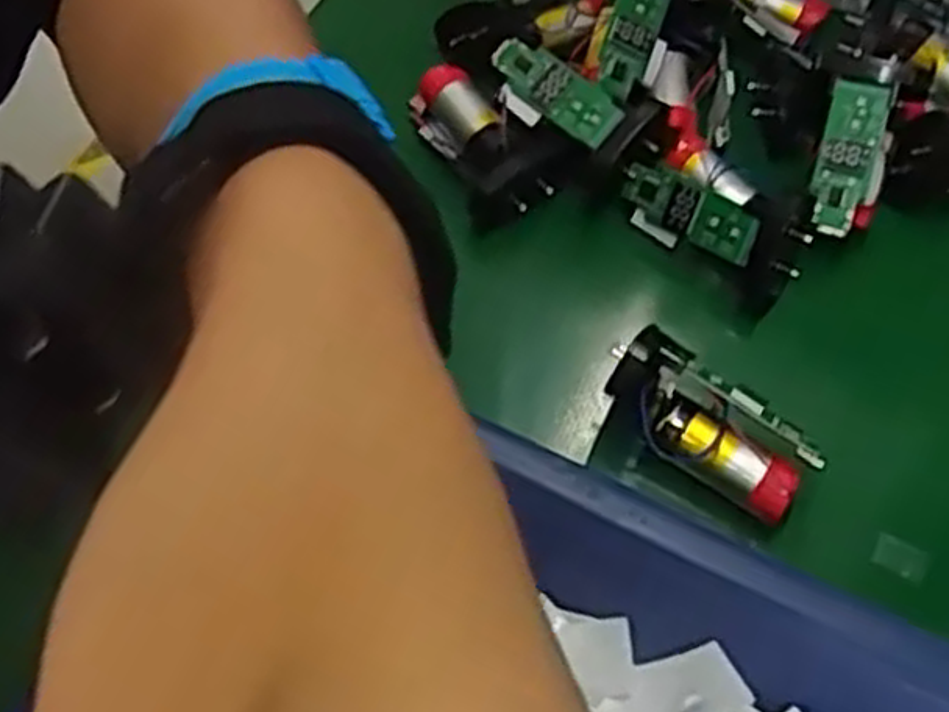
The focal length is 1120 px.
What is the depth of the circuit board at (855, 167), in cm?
31.0
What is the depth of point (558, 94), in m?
0.319
